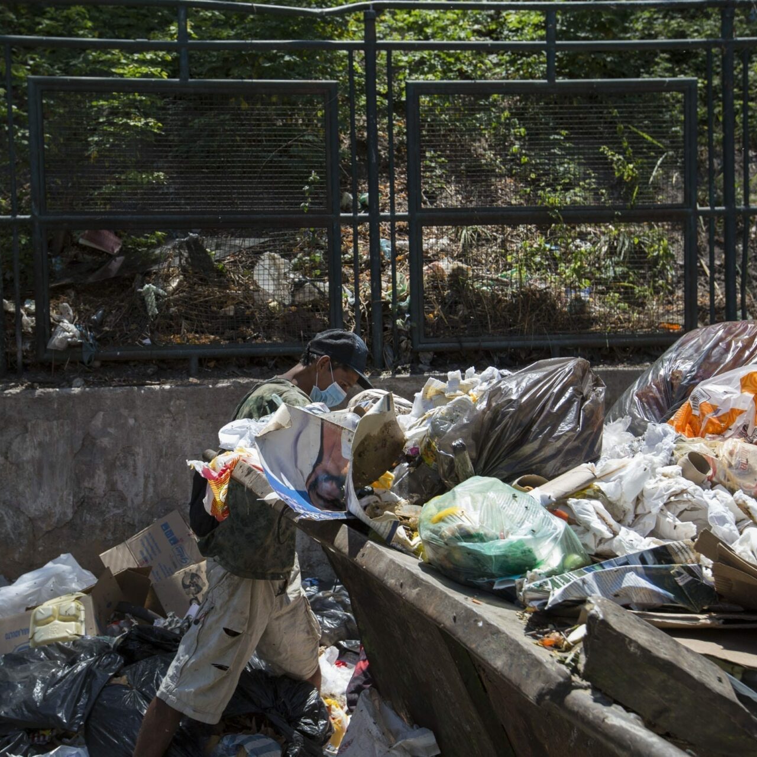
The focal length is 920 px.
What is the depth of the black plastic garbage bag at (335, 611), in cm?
419.1
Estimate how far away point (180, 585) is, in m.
4.332
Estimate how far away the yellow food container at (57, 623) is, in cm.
399.4
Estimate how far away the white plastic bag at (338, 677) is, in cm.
384.0
